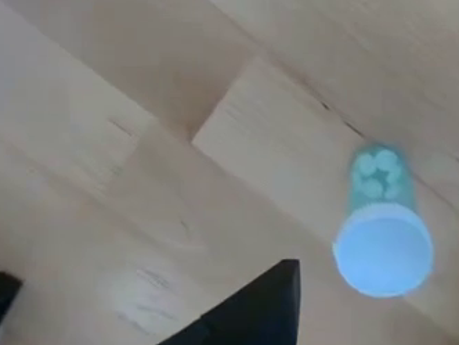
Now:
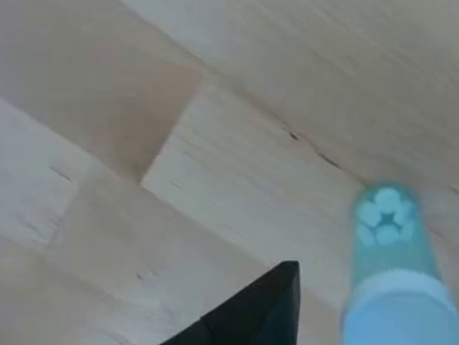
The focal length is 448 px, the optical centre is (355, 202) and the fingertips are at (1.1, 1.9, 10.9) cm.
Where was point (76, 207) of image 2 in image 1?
[133, 158]
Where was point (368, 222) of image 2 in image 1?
[364, 171]
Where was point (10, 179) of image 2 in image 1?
[77, 131]
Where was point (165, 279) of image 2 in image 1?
[201, 225]
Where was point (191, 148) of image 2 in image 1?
[234, 111]
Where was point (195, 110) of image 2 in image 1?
[243, 79]
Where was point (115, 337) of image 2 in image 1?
[153, 275]
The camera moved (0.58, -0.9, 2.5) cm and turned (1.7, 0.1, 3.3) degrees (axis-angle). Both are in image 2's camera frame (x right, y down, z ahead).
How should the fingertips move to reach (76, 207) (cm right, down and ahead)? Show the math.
Match in image 1: (133, 158)
Lens distortion: small
Corrected for the turn = (133, 158) rotated by (-1.7, -0.1, -3.3) degrees = (131, 184)
Shift in x = 131 - 76 = 55 px
Pixels from centre = 131 - 355 = -224 px
Depth = (focal length × move right - pixels from centre × move ahead) / shift = (448 × 0.58 - (-224) × 2.5) / 55 = (259.84 - (-560)) / 55 = 819.84 / 55 = 14.9 cm
Right of the camera = (x - centre x) × depth / focal length = (76 - 355) × 14.9 / 448 = -9.3 cm
Down from the camera = (y - centre y) × depth / focal length = (207 - 202) × 14.9 / 448 = 0.2 cm
Offset = (right, down, depth) - fingertips = (-9.3, 0.2, 14.9) - (1.1, 1.9, 10.9) = (-10.4, -1.7, 4.0) cm
Between the fingers? no
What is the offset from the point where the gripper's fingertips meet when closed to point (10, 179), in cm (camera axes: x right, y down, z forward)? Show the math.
Match in image 1: (77, 131)
Lens distortion: small
Corrected for the turn = (77, 131) rotated by (-1.7, -0.1, -3.3) degrees = (74, 161)
Shift in x = 74 - 10 = 64 px
Pixels from centre = 74 - 355 = -281 px
Depth = (focal length × move right - pixels from centre × move ahead) / shift = (448 × 0.58 - (-281) × 2.5) / 64 = (259.84 - (-702.5)) / 64 = 962.34 / 64 = 15.0 cm
Right of the camera ≈ -11.7 cm
Down from the camera ≈ -0.8 cm
Offset = (right, down, depth) - fingertips = (-11.7, -0.8, 15.0) - (1.1, 1.9, 10.9) = (-12.8, -2.7, 4.1) cm
Between the fingers? no
